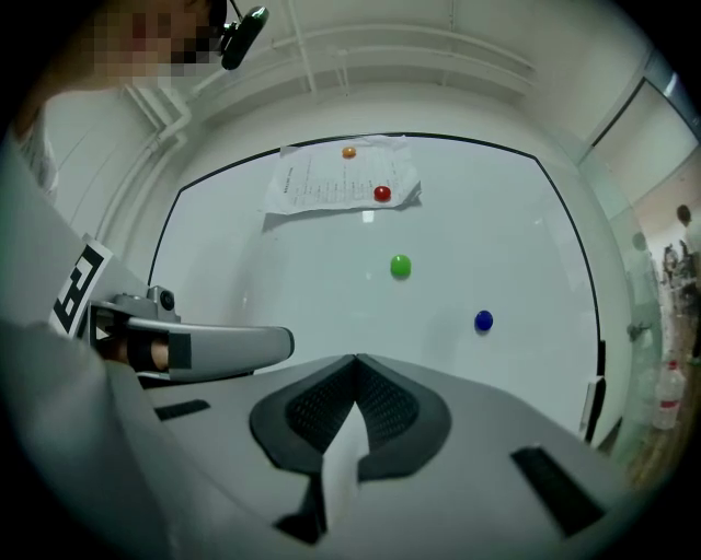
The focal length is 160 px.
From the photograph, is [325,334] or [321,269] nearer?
[325,334]

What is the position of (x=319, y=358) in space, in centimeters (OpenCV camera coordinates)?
(-4.7, 11.2, 21.3)

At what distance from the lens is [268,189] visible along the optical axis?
28.6cm

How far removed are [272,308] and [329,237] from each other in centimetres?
14.4

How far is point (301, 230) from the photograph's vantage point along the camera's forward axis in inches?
10.63

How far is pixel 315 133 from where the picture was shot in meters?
0.350

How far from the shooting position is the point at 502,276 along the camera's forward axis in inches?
8.58

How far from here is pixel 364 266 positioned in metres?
0.243

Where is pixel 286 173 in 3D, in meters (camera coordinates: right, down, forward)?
(-0.144, -0.226, 0.309)

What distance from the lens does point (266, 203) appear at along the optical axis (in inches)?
10.59

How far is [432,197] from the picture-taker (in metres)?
0.266

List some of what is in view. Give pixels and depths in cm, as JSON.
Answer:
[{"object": "orange magnet", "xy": [347, 153], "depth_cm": 30.6}, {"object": "green magnet", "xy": [402, 264], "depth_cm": 23.1}]

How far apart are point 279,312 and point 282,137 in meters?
0.477

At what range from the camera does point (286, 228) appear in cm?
27.5

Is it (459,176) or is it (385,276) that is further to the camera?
(459,176)

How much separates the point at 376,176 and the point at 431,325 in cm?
27.8

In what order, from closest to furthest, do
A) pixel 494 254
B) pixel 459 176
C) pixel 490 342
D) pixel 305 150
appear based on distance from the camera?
pixel 490 342
pixel 494 254
pixel 459 176
pixel 305 150

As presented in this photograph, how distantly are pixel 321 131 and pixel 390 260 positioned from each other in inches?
15.87
